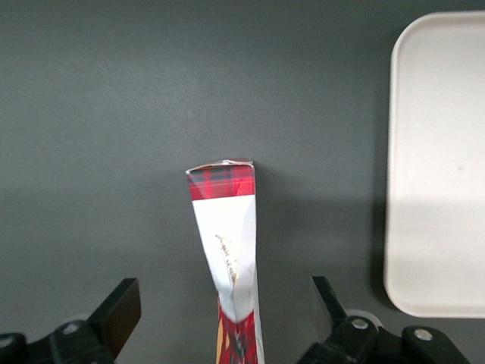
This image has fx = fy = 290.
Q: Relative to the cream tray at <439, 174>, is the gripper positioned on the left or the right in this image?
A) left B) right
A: A)
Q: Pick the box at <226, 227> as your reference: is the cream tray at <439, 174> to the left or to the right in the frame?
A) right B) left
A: A)
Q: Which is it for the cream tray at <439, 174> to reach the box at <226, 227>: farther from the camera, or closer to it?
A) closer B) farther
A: A)
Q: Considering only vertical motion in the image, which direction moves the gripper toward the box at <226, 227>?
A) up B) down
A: A)
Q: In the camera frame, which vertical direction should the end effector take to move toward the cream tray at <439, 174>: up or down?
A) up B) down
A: A)
